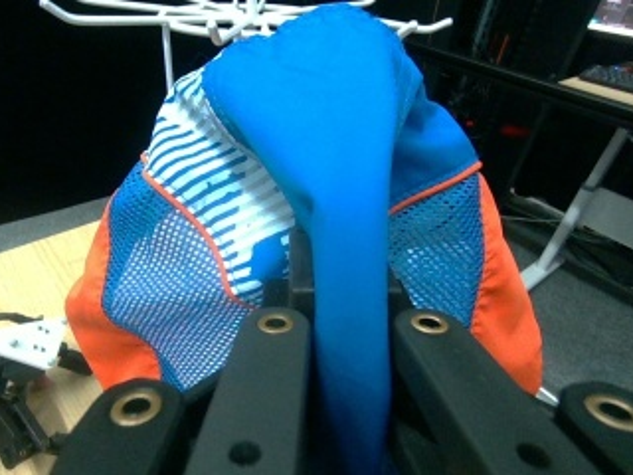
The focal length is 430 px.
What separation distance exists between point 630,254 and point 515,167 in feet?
2.378

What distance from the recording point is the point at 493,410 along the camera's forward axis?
0.055 metres

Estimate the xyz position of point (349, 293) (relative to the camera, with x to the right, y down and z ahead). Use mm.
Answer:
(6, 10, 78)

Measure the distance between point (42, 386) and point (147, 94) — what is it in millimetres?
1389

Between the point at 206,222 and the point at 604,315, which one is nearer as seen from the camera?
the point at 206,222

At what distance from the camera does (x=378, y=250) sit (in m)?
0.081

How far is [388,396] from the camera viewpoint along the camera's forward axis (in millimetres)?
76

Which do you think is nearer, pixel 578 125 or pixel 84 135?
pixel 84 135

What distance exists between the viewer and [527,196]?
228.1cm

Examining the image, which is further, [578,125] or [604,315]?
[578,125]

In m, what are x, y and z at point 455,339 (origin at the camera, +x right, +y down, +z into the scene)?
(0.022, 0.016, 0.070)

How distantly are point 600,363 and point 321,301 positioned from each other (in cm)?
169.9

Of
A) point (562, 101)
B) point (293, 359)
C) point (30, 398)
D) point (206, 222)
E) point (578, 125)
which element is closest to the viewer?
point (293, 359)

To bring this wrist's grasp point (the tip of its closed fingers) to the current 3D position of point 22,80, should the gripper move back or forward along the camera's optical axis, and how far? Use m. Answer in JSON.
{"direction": "forward", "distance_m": 1.181}

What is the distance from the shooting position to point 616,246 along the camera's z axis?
78.45 inches

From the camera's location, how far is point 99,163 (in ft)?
5.290

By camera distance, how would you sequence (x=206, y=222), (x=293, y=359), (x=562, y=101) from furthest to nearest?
(x=562, y=101), (x=206, y=222), (x=293, y=359)

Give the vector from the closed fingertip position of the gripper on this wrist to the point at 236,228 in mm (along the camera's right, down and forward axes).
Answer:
(-22, -9, 3)

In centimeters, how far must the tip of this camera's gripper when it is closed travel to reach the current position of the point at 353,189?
3.3

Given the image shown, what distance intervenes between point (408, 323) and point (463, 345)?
0.010 m

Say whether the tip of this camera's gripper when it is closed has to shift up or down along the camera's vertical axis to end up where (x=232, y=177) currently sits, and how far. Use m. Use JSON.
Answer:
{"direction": "up", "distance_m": 0.024}

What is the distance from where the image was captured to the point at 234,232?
11.5cm

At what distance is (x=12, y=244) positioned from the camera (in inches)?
55.86

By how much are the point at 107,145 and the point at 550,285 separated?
71.05 inches

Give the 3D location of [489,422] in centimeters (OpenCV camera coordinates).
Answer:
(2.1, 2.2, 5.3)

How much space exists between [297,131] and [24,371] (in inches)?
15.33

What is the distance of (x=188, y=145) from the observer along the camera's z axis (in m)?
0.126
